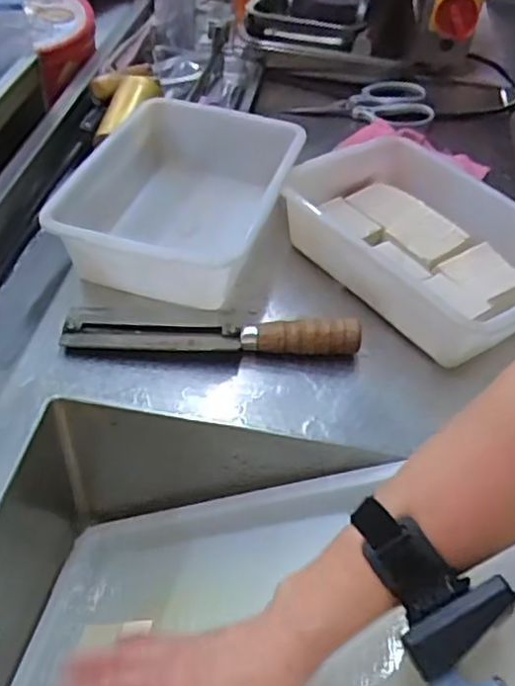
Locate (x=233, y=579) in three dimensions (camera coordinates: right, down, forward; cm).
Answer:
(-2.1, 20.8, 58.0)

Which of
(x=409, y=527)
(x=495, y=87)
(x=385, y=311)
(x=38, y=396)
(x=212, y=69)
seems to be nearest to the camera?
(x=409, y=527)

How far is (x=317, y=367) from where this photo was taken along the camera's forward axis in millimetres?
614

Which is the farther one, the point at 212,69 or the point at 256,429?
the point at 212,69

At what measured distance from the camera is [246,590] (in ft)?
1.874

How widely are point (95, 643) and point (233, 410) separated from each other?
20.8 centimetres

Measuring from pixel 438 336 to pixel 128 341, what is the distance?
0.914 feet

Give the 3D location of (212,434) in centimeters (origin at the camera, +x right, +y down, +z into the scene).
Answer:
(-3.9, 7.8, 57.1)

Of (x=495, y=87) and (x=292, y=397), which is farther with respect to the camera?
(x=495, y=87)

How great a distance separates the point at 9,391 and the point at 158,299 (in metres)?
0.168

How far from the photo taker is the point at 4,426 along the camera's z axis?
0.536 m

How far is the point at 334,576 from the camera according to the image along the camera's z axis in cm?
38.6

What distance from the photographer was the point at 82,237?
0.602m

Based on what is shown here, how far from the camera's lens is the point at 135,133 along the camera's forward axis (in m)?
0.758

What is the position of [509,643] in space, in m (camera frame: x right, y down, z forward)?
(0.158, 0.188, 0.411)

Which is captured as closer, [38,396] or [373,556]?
[373,556]

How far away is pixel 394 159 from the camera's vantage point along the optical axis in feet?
2.537

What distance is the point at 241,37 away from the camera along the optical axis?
1.071 m

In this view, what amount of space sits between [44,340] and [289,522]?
0.897 feet

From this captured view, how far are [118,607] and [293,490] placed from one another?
7.56 inches

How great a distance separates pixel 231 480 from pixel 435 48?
30.33 inches

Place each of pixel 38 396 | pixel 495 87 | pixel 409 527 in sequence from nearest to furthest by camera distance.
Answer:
pixel 409 527
pixel 38 396
pixel 495 87

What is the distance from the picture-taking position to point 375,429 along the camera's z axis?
563 millimetres
